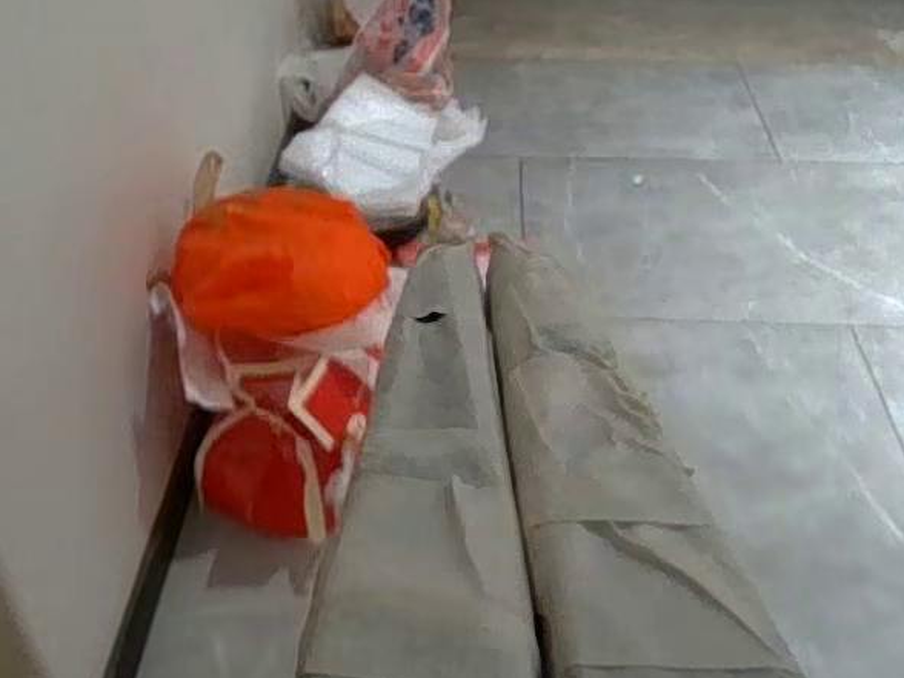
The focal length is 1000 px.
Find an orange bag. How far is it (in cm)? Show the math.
Position in the image: (279, 252)
Edge pixels: (174, 263), (388, 263)
Size in the image = 388 - 174 = 214 px
Real size: about 19.3 cm
Depth = focal length * real size / size in the image = 1000 * 19.3 / 214 = 90.2 cm
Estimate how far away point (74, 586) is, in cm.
77.0
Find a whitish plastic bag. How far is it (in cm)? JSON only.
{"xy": [382, 145], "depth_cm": 133.7}
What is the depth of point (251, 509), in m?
0.987
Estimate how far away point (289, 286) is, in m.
0.834
